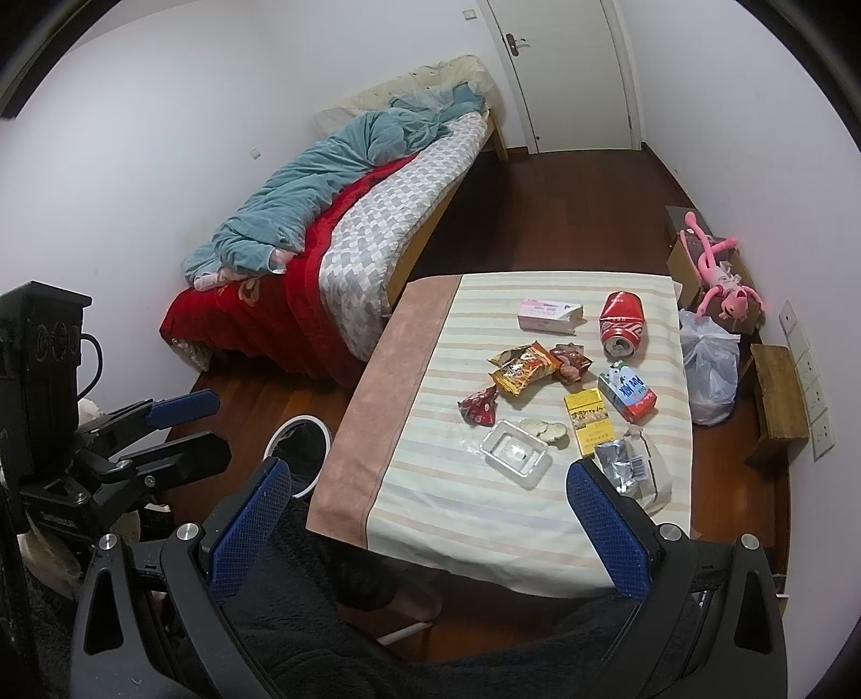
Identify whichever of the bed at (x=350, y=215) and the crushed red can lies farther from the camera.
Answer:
The bed.
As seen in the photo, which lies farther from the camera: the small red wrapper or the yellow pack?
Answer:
The small red wrapper.
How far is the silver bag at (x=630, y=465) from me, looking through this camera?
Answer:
35.2 centimeters.
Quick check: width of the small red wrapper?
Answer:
5.7 centimeters.
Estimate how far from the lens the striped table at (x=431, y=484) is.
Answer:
48.3 centimeters.
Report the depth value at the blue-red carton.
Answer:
41.7 centimeters.
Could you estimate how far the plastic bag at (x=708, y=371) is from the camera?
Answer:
71.3 centimeters.
